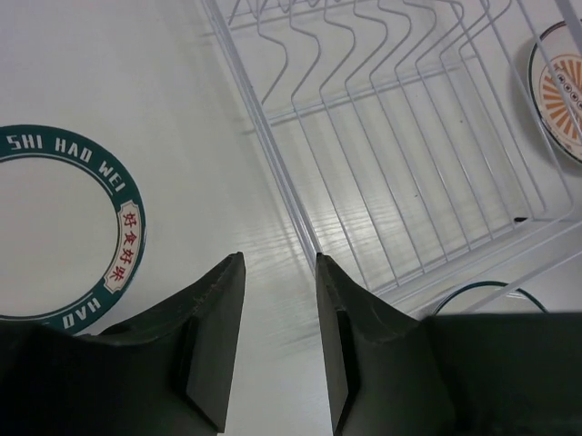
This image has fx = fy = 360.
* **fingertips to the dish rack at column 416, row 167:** 29 cm
